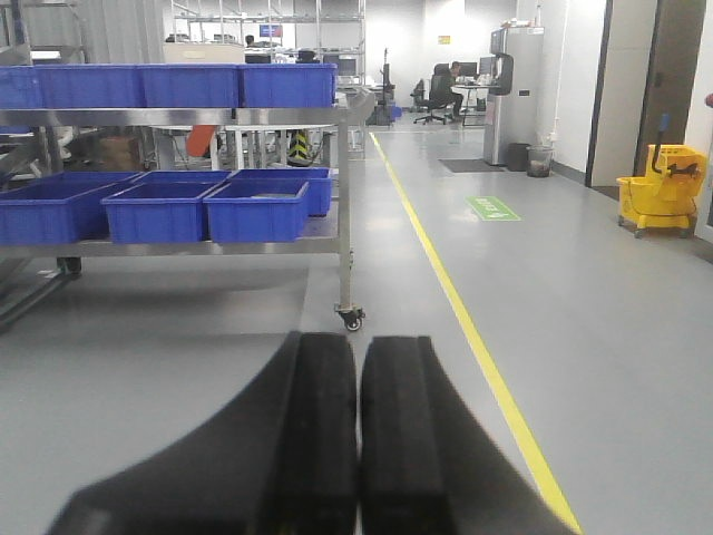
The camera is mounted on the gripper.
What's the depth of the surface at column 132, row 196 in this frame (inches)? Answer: Estimated at 87.6 inches.
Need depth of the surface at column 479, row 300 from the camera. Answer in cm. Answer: Close to 242.6 centimetres.
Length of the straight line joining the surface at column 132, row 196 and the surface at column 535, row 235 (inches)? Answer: They're about 90.0 inches apart.
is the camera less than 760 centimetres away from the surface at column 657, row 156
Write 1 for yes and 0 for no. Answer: 1
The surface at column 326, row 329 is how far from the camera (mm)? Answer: The depth is 2166 millimetres.
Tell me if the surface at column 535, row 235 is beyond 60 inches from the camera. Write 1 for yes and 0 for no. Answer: 1
